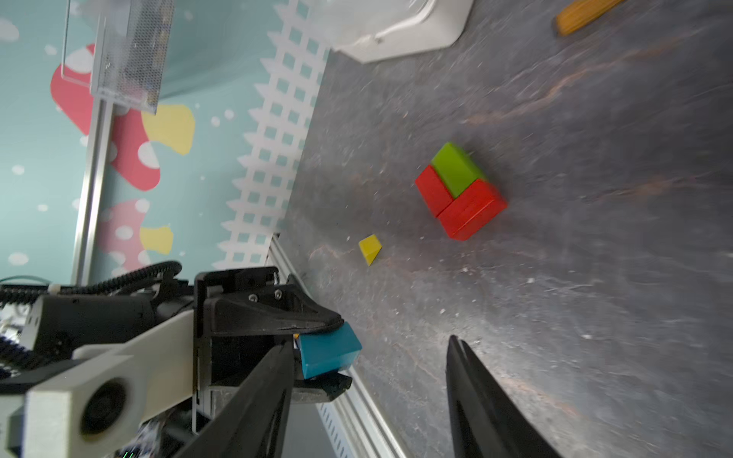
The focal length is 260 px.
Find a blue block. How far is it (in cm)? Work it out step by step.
Position in the image: (329, 352)
Edge pixels: (301, 357), (359, 342)
Size in the image = sqrt((359 - 301)^2 + (357 - 342)^2) = 60 px
True size ≈ 3.2 cm
Distance = focal length * true size / size in the image = 260 * 3.2 / 60 = 13.9 cm
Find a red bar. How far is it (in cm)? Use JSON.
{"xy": [433, 191], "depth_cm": 30.4}
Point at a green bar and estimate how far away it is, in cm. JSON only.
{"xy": [454, 166], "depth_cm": 28.7}
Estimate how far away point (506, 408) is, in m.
0.065
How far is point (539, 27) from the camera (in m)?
0.265
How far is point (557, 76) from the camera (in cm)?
24.6
